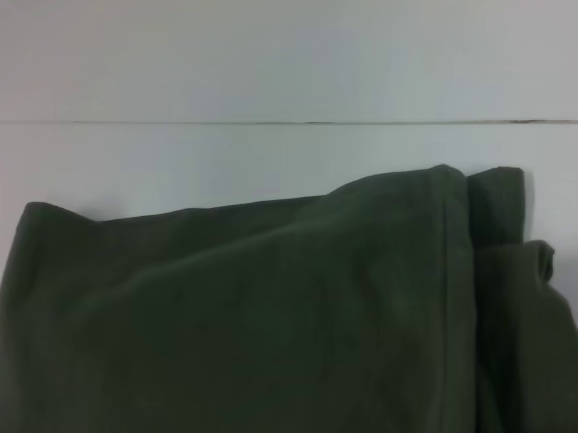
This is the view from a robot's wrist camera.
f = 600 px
> How far into the scene is the spot at column 24, row 30, counting from the camera? Use a full sentence.
From where the picture was taken, the spot at column 24, row 30 is about 514 mm away.
> What's the distance from my viewpoint to the spot at column 133, row 102? Use a full sentence.
The spot at column 133, row 102 sits 412 mm from the camera.
> Which is further off, the spot at column 203, row 179 or the spot at column 564, row 96? Use a full sentence.
Of the spot at column 203, row 179 and the spot at column 564, row 96, the more remote from the camera is the spot at column 203, row 179.
> Depth-wise, which is further back, the spot at column 94, row 13 or the spot at column 559, row 140? Use a full sentence.
Of the spot at column 94, row 13 and the spot at column 559, row 140, the one farther from the camera is the spot at column 94, row 13.
> So how far away from us is the spot at column 234, row 210 in this picture? Use a full sentence.
The picture puts the spot at column 234, row 210 at a depth of 326 mm.
